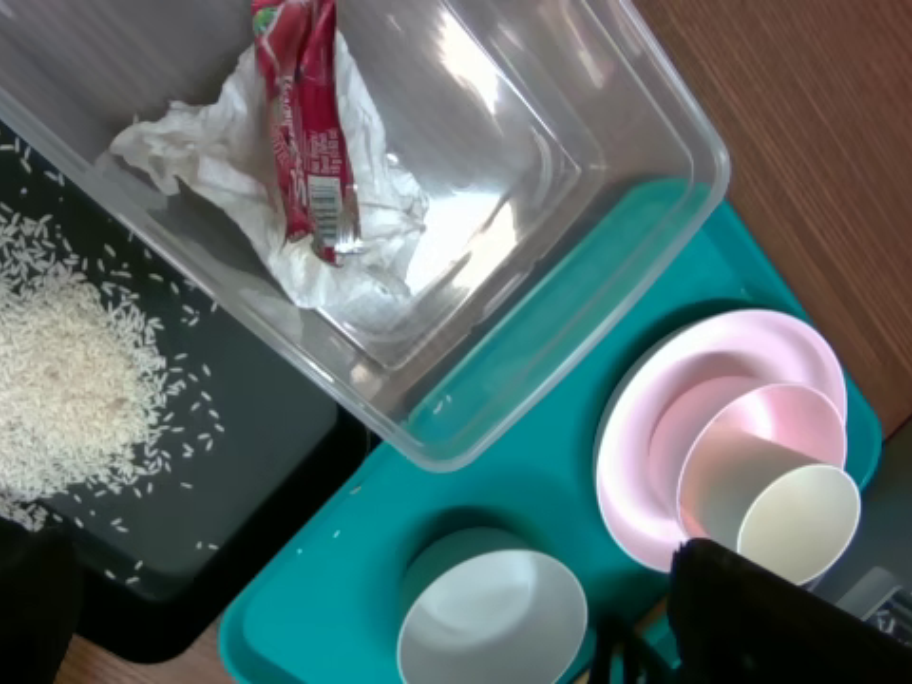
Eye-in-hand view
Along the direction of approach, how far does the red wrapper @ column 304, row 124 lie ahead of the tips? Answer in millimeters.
About 218 mm along the axis.
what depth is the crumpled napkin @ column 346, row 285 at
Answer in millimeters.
Maybe 304 mm.
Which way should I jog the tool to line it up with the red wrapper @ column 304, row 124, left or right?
left
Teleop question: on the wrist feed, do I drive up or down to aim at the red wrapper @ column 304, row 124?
Up, in the image.
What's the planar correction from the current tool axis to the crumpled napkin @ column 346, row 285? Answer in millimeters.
The gripper should go 16 mm left and 36 mm down.
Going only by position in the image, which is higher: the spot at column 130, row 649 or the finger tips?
In the image, the finger tips appear higher than the spot at column 130, row 649.
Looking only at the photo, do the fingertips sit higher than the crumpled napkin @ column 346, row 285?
No.
